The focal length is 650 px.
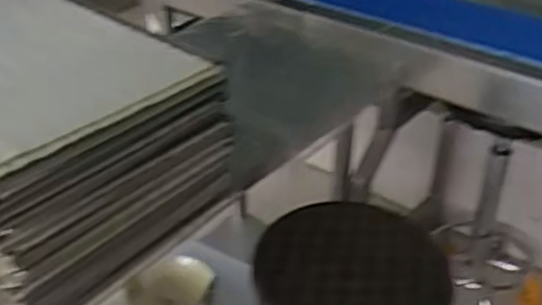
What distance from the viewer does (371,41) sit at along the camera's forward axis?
1.289m

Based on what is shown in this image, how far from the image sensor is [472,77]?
1285 millimetres

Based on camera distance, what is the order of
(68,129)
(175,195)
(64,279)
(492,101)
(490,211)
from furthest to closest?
1. (490,211)
2. (492,101)
3. (175,195)
4. (64,279)
5. (68,129)

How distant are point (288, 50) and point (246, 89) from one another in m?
0.315

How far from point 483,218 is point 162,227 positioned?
1.128m

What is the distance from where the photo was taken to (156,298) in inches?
60.37

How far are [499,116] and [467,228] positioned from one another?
56.2 cm

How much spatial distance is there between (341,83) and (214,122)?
56.1 centimetres

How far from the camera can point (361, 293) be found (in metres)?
1.013

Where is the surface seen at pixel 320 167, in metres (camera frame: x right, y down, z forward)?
(0.140, 0.043, 1.906)

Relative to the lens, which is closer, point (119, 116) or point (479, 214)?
point (119, 116)

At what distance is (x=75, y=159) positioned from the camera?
73.4 cm

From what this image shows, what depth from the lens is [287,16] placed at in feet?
4.473

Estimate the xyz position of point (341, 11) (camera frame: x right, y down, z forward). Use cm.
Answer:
(13.6, -27.3, 128.3)

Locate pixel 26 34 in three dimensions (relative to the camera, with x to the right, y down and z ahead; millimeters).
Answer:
(-332, -160, 855)

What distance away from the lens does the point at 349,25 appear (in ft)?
4.261

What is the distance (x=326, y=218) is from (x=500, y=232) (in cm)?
82.9

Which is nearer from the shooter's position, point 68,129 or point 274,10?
point 68,129

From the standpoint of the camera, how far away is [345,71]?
1.370 m

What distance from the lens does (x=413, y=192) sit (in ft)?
6.878

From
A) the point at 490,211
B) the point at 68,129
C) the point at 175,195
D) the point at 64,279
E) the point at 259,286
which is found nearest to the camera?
the point at 68,129

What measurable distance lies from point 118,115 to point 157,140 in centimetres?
8.0

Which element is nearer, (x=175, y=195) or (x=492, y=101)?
(x=175, y=195)
